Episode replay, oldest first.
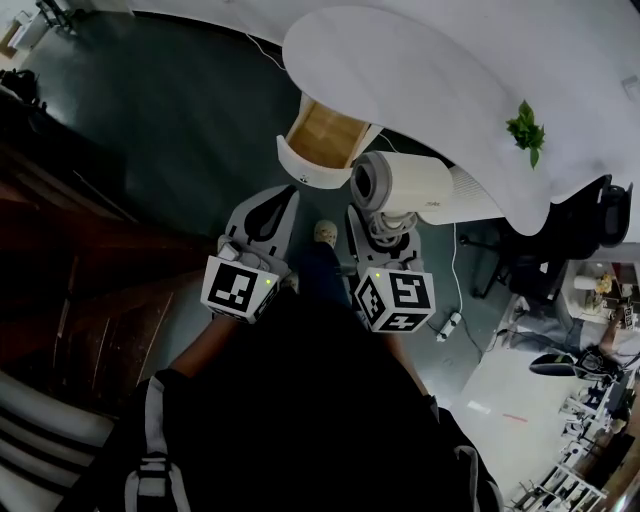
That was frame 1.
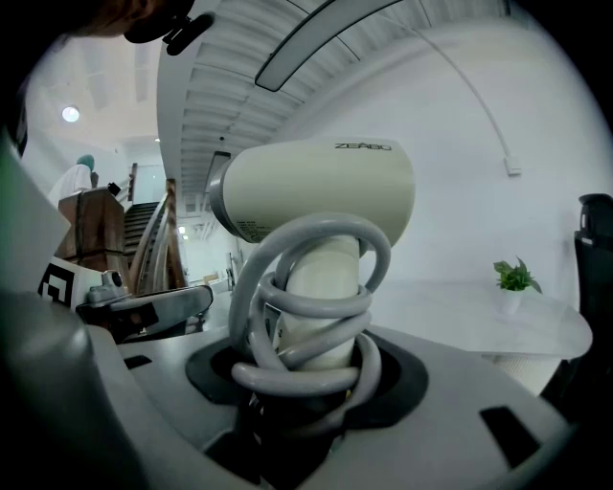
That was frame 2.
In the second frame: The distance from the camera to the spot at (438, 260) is 0.665 m.
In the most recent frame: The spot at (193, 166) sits 1.843 m from the camera.
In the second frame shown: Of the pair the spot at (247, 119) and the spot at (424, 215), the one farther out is the spot at (247, 119).
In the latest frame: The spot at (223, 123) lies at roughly 1.283 m from the camera.
